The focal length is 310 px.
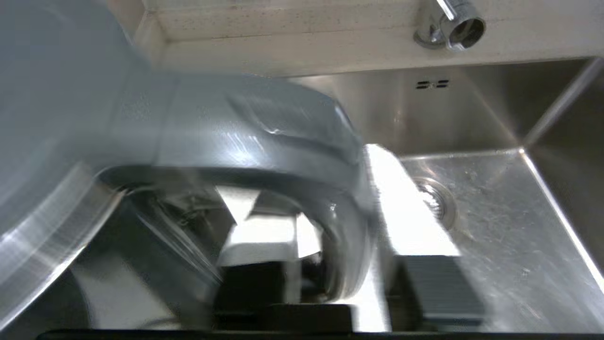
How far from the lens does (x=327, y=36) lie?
0.464m

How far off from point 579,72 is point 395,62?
0.942ft

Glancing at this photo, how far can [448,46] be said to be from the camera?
0.389 m

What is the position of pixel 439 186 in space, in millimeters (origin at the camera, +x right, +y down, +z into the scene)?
(251, 22, 565)

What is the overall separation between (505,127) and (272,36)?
0.440 meters

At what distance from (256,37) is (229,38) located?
4.2 centimetres

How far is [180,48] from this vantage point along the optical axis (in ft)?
1.473

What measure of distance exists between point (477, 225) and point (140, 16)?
0.618 m

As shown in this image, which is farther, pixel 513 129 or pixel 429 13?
pixel 513 129

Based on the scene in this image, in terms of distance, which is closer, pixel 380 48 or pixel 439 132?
pixel 380 48

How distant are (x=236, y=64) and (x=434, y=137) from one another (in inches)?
14.54

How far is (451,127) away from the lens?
21.30 inches

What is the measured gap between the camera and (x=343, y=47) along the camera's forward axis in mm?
451

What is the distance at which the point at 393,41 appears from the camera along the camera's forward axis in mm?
457

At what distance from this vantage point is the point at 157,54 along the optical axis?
17.32 inches

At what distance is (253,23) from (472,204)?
477 mm

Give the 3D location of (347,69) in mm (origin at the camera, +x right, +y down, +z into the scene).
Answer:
(62, -147, 427)

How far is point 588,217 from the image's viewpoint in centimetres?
48.1

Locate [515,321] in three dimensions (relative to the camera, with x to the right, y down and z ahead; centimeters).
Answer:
(31.0, 21.4, 44.2)

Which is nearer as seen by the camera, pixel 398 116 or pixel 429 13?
pixel 429 13

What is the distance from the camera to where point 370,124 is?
0.519m
